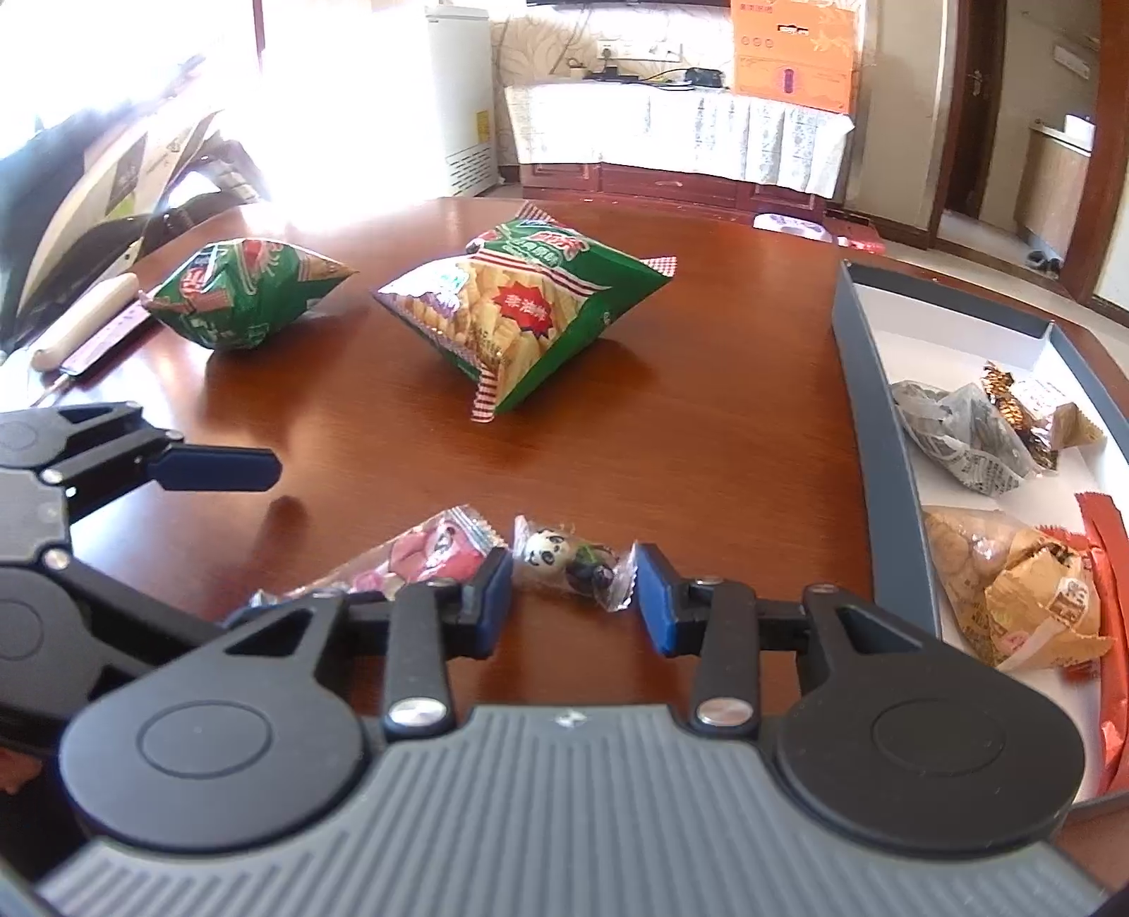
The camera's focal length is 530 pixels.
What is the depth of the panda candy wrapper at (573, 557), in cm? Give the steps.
Actual size: about 1.8 cm
Edge pixels: (563, 591), (580, 536)
Size in pixels = sqrt((580 - 563)^2 + (591 - 536)^2) = 58 px
Depth = focal length * actual size / size in pixels = 530 * 1.8 / 58 = 16.4 cm
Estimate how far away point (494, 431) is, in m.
0.239
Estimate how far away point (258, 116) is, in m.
1.687
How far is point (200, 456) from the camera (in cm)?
16.5
